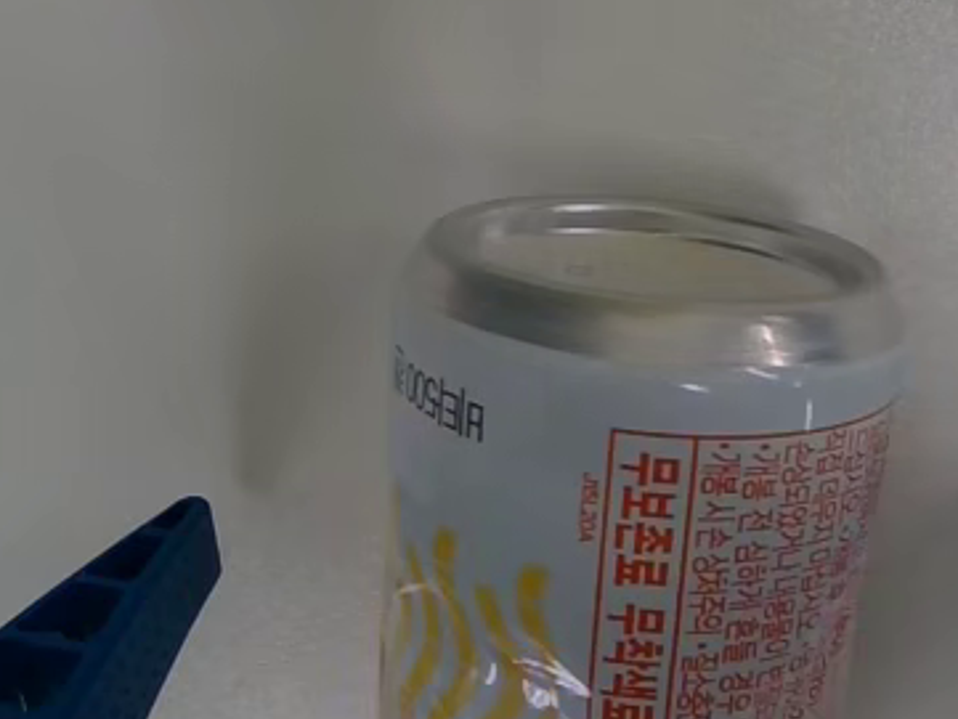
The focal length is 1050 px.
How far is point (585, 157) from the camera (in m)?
0.133
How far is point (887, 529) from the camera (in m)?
0.139
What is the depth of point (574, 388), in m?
0.086
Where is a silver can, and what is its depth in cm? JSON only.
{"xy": [640, 590], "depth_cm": 8.8}
